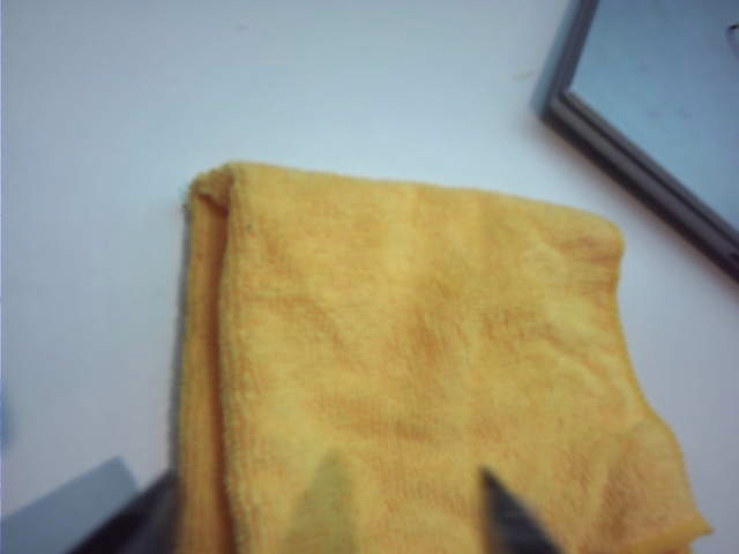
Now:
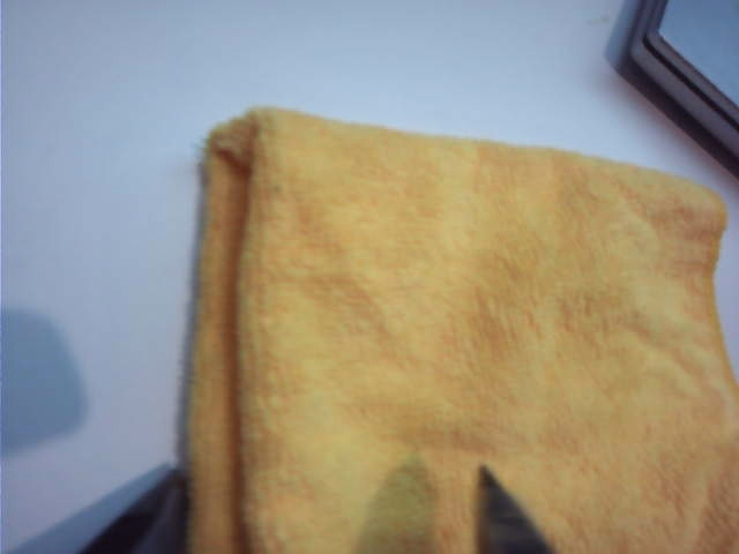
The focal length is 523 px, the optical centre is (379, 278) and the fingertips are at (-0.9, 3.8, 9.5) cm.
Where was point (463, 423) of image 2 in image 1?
[404, 415]
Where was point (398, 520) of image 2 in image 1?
[351, 494]
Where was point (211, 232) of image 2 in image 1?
[195, 260]
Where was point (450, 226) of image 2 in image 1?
[393, 254]
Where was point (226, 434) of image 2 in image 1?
[211, 424]
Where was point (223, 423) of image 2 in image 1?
[208, 415]
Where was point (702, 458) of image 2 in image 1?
[605, 445]
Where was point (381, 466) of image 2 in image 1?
[337, 450]
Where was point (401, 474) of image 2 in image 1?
[353, 457]
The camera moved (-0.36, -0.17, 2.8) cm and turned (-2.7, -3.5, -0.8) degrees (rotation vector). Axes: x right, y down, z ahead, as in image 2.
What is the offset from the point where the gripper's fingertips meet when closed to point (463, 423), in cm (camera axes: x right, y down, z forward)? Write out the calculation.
Match in image 1: (404, 415)
Lens distortion: small
Without the rotation = (404, 415) rotated by (2.7, 3.5, 0.8) degrees = (434, 390)
Disparity in y = 390 - 423 = -33 px
Pixels from centre = 390 - 278 = 112 px
Depth = (focal length · move down - pixels from centre · move ahead) / disparity = (523 · (-0.17) - 112 · 2.8) / (-33) = (-88.91 - 313.6) / (-33) = -402.51 / (-33) = 12.2 cm
Right of the camera = (x - centre x) · depth / focal length = (463 - 379) · 12.2 / 523 = 2.0 cm
Down from the camera = (y - centre y) · depth / focal length = (423 - 278) · 12.2 / 523 = 3.4 cm
From the fingertips = (right, down, depth) - fingertips = (2.0, 3.4, 12.2) - (-0.9, 3.8, 9.5) = (2.9, -0.4, 2.7) cm
Is that point where the fingertips would close? no
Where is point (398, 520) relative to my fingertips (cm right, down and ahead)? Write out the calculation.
Match in image 1: (351, 494)
Lens distortion: small
Without the rotation = (351, 494) rotated by (2.7, 3.5, 0.8) degrees = (380, 465)
Disparity in y = 465 - 520 = -55 px
Pixels from centre = 465 - 278 = 187 px
Depth = (focal length · move down - pixels from centre · move ahead) / disparity = (523 · (-0.17) - 187 · 2.8) / (-55) = (-88.91 - 523.6) / (-55) = -612.51 / (-55) = 11.1 cm
Right of the camera = (x - centre x) · depth / focal length = (398 - 379) · 11.1 / 523 = 0.4 cm
Down from the camera = (y - centre y) · depth / focal length = (520 - 278) · 11.1 / 523 = 5.1 cm
From the fingertips = (right, down, depth) - fingertips = (0.4, 5.1, 11.1) - (-0.9, 3.8, 9.5) = (1.3, 1.3, 1.6) cm
Is that point where the fingertips would close? no
